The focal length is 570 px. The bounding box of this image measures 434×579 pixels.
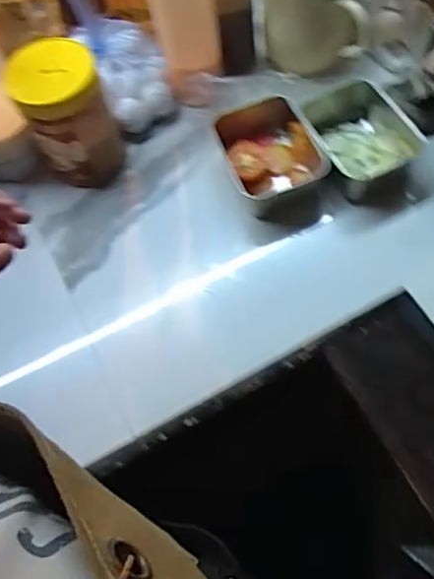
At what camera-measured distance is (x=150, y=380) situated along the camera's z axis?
596 millimetres

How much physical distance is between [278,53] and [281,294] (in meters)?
0.34

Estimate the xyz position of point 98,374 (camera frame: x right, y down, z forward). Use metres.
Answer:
(-0.121, 0.088, 0.601)

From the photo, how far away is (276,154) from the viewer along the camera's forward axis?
2.264 ft

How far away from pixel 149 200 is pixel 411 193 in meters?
0.32

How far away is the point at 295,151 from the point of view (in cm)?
69.4

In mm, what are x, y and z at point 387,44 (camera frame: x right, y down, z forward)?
(235, -337, 770)

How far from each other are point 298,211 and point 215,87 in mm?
184

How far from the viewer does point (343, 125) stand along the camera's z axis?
0.71 m

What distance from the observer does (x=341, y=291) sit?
24.23 inches

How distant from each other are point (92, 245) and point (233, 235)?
16.8cm

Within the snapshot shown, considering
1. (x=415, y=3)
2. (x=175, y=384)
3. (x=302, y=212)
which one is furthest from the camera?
(x=415, y=3)

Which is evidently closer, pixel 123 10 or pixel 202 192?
pixel 202 192

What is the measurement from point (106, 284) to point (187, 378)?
0.15 metres

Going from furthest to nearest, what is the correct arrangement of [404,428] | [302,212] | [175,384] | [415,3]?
[415,3], [302,212], [175,384], [404,428]

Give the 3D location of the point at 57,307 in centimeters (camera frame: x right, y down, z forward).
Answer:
(-17.9, 2.0, 65.8)

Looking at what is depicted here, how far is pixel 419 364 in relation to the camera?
56.5cm

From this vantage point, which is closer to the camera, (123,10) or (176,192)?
(176,192)

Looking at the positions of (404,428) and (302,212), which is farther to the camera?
(302,212)

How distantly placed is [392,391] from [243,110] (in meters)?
0.37

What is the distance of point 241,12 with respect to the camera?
708 mm

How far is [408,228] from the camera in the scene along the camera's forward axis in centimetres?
63.1

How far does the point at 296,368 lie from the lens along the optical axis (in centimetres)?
58.5
